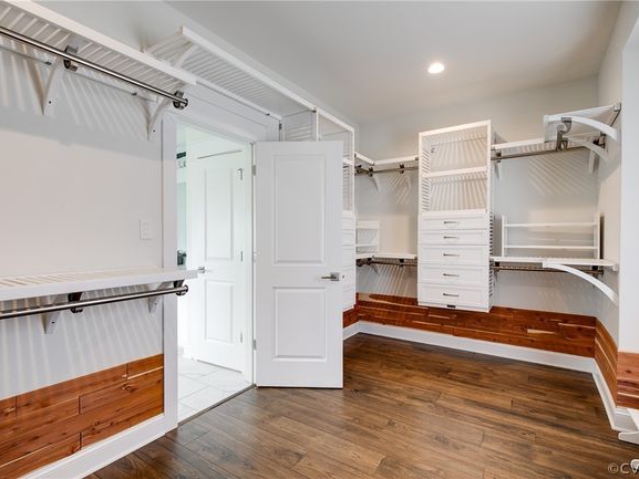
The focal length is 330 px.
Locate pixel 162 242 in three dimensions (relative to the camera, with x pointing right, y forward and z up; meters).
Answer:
(-0.96, 2.03, -0.02)

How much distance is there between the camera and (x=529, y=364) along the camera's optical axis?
3160 millimetres

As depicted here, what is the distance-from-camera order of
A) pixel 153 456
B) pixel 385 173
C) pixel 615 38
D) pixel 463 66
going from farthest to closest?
pixel 385 173 → pixel 463 66 → pixel 615 38 → pixel 153 456

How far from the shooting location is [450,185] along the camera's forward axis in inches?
141

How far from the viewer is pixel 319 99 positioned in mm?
3516

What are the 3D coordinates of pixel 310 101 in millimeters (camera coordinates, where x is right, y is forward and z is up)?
(-91, 3430, 1421)

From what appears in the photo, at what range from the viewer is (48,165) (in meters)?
1.56

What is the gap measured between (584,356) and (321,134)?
3279 millimetres

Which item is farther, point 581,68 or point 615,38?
point 581,68

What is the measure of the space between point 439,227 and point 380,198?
104 cm

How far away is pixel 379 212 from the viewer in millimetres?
4098

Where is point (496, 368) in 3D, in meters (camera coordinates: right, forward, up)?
(1.63, 3.06, -1.19)

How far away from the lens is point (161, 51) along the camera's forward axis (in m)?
1.89

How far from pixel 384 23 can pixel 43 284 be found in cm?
241

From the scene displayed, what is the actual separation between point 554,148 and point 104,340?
3.67 meters

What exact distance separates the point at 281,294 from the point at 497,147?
2339 millimetres

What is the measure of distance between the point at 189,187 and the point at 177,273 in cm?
186

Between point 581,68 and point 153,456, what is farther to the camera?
point 581,68

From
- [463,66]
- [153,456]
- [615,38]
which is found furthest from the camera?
[463,66]

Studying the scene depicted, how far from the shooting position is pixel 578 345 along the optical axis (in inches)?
119

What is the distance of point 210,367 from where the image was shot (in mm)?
3175

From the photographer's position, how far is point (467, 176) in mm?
3459

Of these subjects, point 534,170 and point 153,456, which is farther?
point 534,170
